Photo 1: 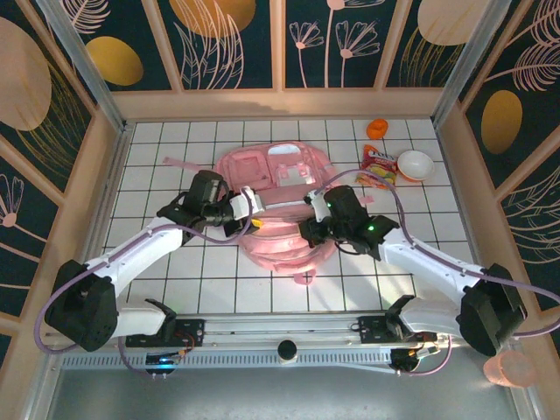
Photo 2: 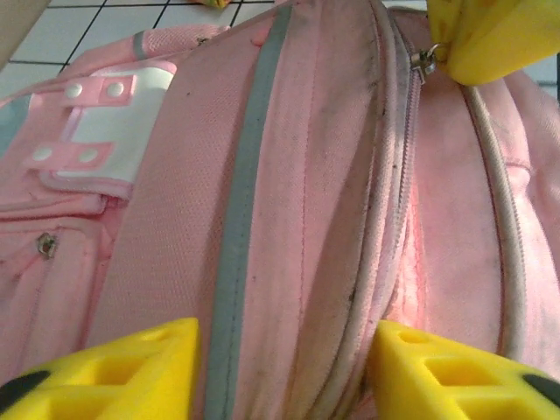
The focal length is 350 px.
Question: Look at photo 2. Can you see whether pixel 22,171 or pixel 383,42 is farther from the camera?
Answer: pixel 22,171

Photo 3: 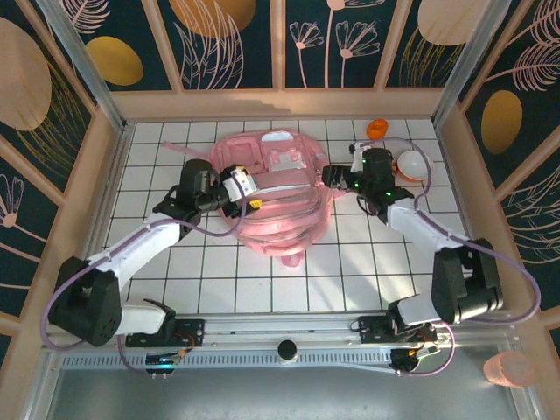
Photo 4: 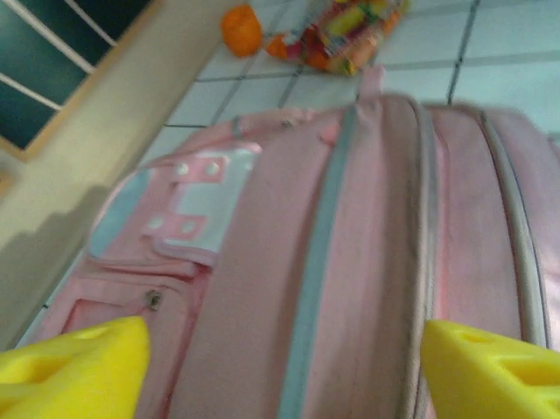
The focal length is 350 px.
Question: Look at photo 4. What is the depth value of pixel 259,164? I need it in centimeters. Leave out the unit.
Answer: 26

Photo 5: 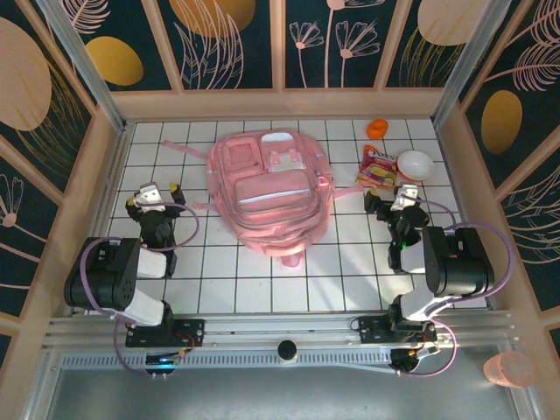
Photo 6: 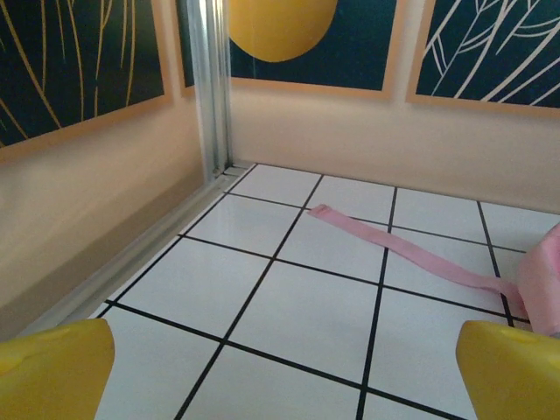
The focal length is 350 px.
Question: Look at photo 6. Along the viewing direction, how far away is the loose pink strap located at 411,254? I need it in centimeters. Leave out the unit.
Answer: 34

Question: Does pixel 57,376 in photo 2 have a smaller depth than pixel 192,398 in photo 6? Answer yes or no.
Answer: yes

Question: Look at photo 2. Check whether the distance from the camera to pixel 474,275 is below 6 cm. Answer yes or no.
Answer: no

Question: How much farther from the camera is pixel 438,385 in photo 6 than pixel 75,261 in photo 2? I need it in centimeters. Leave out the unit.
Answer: 3

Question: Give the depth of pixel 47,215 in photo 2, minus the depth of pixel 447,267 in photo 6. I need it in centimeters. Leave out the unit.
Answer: -12

